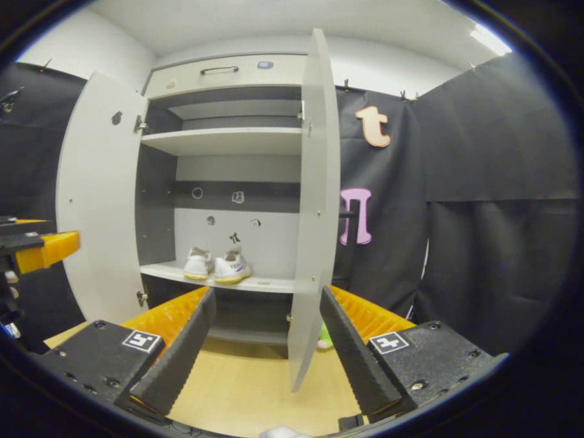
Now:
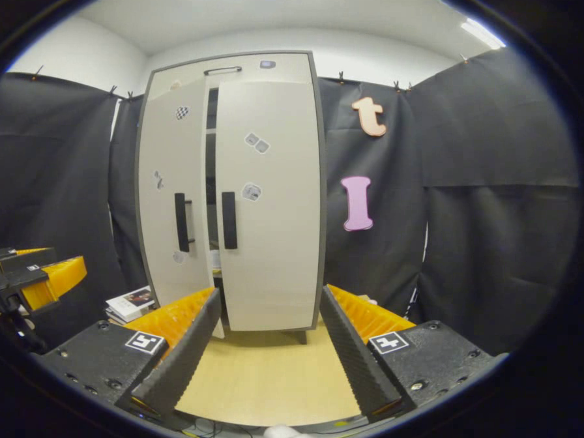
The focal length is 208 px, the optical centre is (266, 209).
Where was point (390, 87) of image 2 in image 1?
[396, 97]
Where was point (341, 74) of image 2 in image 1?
[346, 82]
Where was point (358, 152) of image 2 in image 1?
[359, 163]
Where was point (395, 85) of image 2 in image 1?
[402, 94]
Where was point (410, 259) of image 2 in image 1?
[409, 276]
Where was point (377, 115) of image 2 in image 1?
[382, 125]
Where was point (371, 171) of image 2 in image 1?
[372, 184]
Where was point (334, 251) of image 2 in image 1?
hidden
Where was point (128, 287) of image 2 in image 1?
hidden
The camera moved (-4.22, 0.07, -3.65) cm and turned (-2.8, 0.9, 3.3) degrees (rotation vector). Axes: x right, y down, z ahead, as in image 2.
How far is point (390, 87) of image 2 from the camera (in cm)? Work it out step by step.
Same point in image 1: (396, 97)
Lens distortion: too large to triangulate
Depth by eye ≈ 95.7 cm
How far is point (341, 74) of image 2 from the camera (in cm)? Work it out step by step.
Same point in image 1: (346, 82)
Lens distortion: too large to triangulate
Depth by eye ≈ 99.0 cm
